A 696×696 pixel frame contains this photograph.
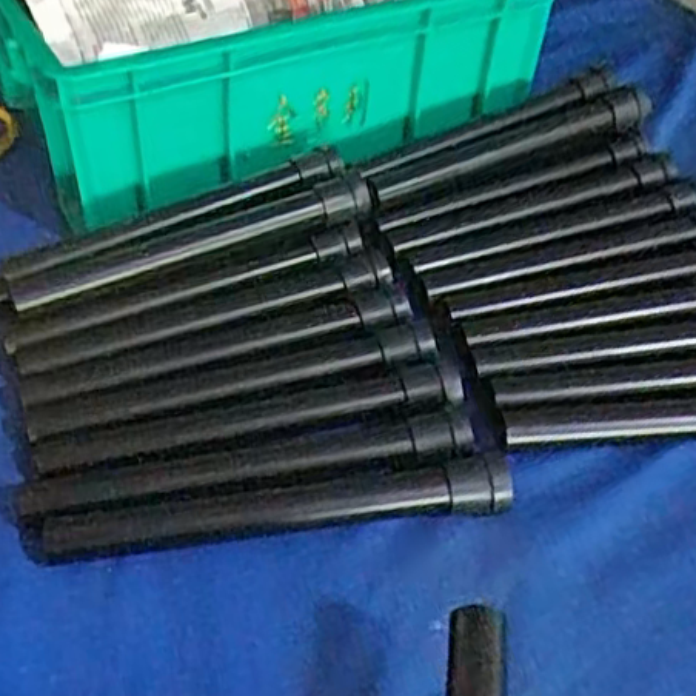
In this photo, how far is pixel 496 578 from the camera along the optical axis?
0.466m

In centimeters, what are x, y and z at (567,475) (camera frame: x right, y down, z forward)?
(12.5, 7.2, 51.7)

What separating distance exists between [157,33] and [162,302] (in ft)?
0.666

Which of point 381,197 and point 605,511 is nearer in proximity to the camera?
point 605,511

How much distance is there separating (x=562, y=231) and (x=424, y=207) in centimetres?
10.1

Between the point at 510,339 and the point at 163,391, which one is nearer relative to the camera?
the point at 163,391

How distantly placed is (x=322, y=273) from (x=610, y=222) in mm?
221

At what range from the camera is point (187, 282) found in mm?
578

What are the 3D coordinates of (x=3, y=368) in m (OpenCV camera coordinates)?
(-0.211, 0.013, 0.538)

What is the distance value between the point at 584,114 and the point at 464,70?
0.100 m

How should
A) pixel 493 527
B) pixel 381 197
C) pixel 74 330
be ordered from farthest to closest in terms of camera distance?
pixel 381 197
pixel 74 330
pixel 493 527

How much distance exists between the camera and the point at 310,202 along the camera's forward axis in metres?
0.608

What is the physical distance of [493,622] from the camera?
0.378 meters

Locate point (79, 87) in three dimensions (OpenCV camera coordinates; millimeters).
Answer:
(-166, -161, 541)

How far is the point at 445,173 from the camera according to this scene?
2.196 ft

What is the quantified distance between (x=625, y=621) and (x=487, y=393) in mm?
149

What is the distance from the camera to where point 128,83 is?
1.824ft

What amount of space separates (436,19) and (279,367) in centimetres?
29.5

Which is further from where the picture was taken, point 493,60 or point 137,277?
point 493,60

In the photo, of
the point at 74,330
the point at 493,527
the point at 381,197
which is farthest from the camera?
the point at 381,197

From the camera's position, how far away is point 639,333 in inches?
22.83

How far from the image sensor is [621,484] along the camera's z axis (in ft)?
1.698

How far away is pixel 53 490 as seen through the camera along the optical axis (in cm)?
47.3
